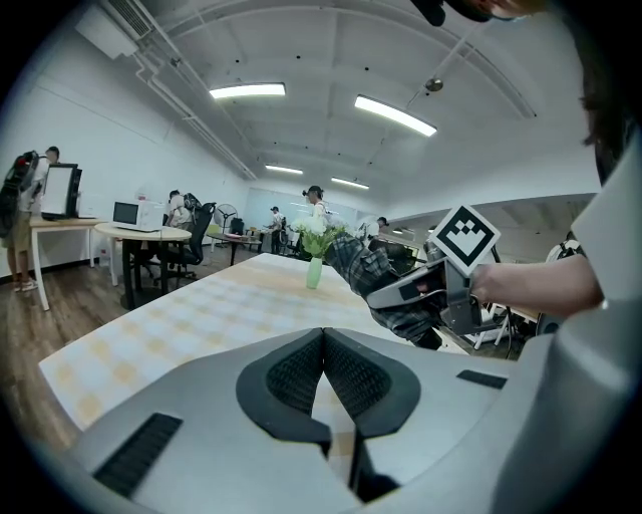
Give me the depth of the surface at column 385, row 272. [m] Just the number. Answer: 0.230
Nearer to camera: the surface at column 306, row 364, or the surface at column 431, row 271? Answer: surface at column 306, row 364
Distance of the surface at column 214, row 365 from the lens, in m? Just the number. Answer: 0.058
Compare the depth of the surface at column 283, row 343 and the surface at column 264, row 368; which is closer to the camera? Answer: surface at column 264, row 368
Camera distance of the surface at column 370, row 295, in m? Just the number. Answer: 0.226
